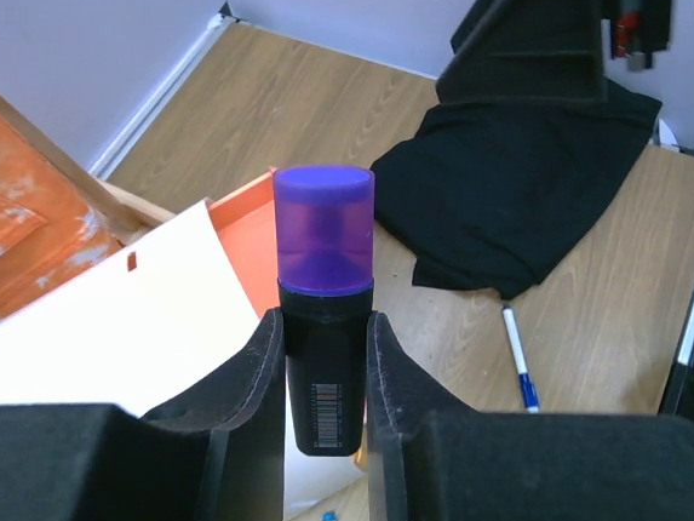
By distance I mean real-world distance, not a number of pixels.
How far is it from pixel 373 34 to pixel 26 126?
46.5 cm

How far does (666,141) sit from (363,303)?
0.613 metres

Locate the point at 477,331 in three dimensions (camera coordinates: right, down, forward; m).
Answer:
(0.136, 0.074, 0.492)

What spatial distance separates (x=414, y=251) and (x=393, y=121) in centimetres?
19.3

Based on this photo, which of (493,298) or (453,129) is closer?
(493,298)

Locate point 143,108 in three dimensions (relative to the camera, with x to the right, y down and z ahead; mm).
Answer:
(-296, -221, 691)

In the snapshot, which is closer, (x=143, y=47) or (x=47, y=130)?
(x=47, y=130)

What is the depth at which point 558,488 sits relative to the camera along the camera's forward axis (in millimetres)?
30

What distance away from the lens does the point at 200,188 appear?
0.617 meters

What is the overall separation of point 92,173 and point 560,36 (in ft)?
2.064

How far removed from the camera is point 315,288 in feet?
0.417

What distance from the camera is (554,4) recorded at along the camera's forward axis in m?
0.189

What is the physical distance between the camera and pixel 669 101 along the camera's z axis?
55.7 cm

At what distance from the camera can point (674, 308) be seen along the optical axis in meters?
0.473

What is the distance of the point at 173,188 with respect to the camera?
623mm

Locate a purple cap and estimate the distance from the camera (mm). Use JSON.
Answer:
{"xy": [325, 234], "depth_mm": 120}

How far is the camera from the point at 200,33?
747 mm

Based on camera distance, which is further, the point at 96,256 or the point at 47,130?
the point at 47,130
